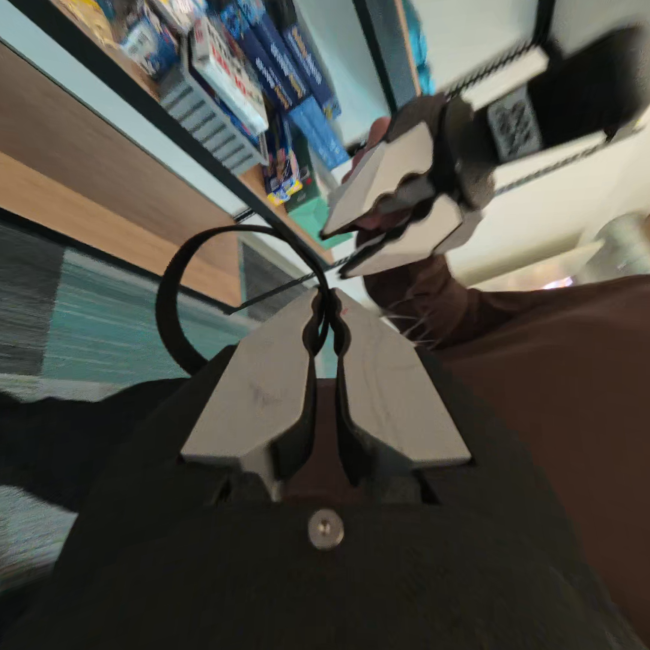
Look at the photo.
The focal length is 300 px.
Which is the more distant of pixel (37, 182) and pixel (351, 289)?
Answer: Pixel (351, 289).
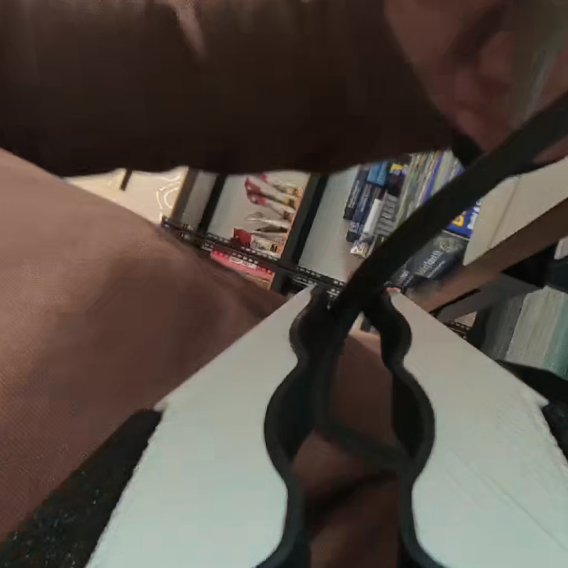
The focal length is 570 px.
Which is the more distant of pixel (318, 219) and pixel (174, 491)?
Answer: Pixel (318, 219).
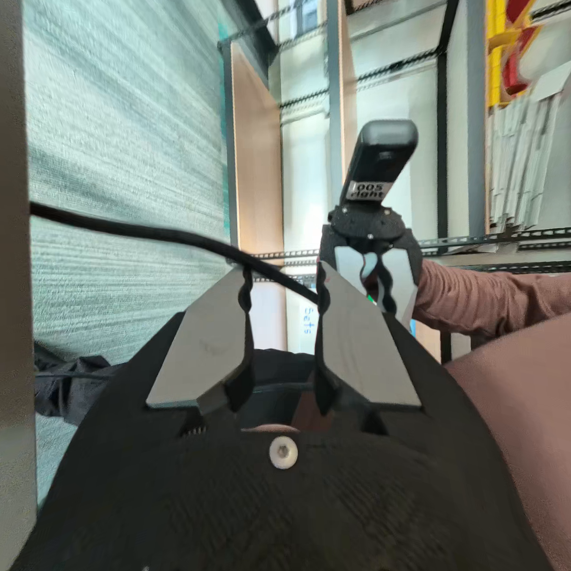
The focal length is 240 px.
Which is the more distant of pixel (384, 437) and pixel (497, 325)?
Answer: Pixel (497, 325).
